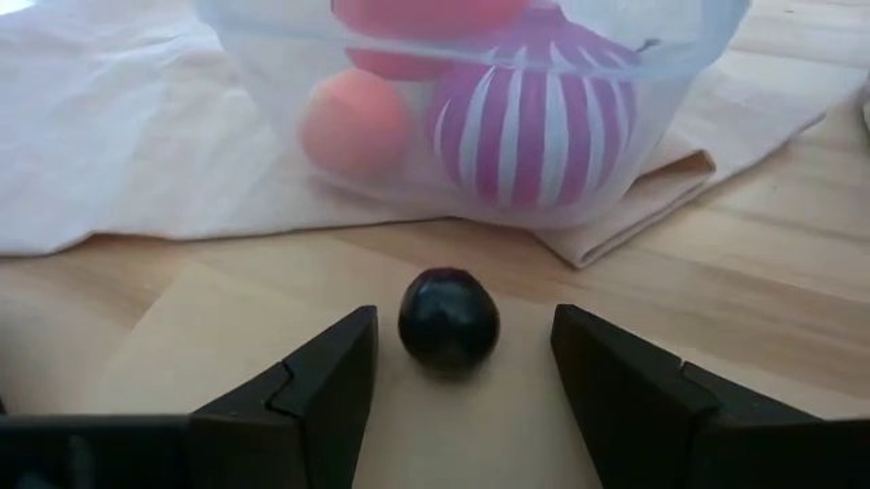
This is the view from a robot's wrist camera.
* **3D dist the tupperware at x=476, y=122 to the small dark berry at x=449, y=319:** 4.4 cm
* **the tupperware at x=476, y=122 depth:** 9.9 cm
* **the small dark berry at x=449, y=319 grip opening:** 2.2 cm
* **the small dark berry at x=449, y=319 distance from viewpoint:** 9.1 cm
